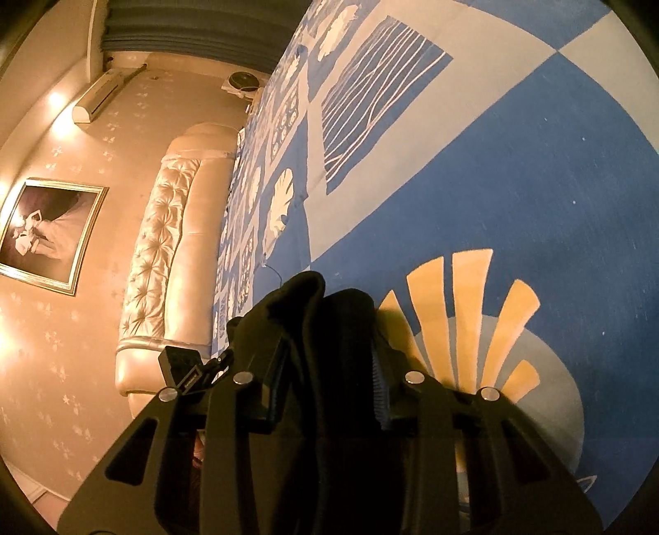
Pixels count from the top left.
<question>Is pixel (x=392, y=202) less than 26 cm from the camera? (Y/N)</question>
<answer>Y</answer>
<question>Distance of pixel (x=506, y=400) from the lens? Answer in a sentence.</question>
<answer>The camera sees pixel (x=506, y=400) at a depth of 6.1 cm.</answer>
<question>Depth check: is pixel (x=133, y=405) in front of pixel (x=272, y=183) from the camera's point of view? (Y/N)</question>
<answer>N</answer>
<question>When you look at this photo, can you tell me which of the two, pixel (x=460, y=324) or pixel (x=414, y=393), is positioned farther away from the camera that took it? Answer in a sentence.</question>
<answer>Measured from the camera, the farther of pixel (x=460, y=324) and pixel (x=414, y=393) is pixel (x=460, y=324).</answer>
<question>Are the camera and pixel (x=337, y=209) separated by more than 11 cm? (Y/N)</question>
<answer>Y</answer>
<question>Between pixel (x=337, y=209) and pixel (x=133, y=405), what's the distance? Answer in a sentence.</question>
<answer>The actual distance between pixel (x=337, y=209) and pixel (x=133, y=405) is close to 144.3 cm.</answer>
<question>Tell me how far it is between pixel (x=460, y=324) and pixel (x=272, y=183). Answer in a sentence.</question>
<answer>In the real scene, pixel (x=460, y=324) and pixel (x=272, y=183) are separated by 40.7 cm, point to point.</answer>
